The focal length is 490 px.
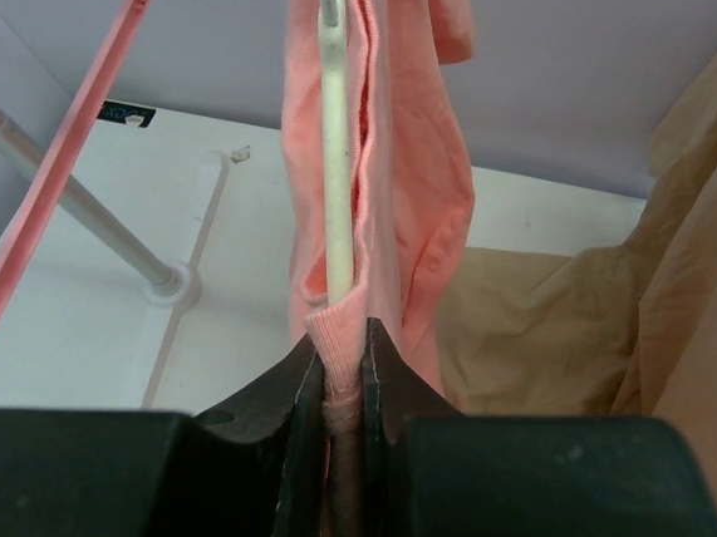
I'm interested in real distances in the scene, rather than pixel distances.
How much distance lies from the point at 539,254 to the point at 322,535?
19.97 inches

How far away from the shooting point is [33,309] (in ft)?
1.968

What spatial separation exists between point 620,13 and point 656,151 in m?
0.145

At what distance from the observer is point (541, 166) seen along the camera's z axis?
0.606 m

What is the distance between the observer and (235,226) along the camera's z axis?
0.621 m

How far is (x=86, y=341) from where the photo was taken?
57.5 centimetres

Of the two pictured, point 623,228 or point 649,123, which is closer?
point 649,123

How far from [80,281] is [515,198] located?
21.39 inches

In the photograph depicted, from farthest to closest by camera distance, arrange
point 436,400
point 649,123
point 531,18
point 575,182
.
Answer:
point 575,182 > point 649,123 > point 531,18 > point 436,400

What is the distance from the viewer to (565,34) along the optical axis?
1.459 feet

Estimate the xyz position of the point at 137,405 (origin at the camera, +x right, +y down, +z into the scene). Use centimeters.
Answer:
(-23.2, 14.4, 51.7)

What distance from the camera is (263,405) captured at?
82mm

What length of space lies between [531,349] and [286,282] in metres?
0.283

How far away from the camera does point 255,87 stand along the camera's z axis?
637 millimetres

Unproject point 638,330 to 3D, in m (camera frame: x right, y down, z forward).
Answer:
(0.283, 0.063, 0.485)

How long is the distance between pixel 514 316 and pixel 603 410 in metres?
0.123

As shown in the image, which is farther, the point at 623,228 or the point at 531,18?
the point at 623,228

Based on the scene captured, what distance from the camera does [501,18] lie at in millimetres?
450

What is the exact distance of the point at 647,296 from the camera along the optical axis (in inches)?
16.81

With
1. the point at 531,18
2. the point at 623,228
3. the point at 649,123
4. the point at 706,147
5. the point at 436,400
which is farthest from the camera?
the point at 623,228

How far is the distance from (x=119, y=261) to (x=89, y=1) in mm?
302

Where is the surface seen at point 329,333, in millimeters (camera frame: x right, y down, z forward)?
(-6, 15, 112)
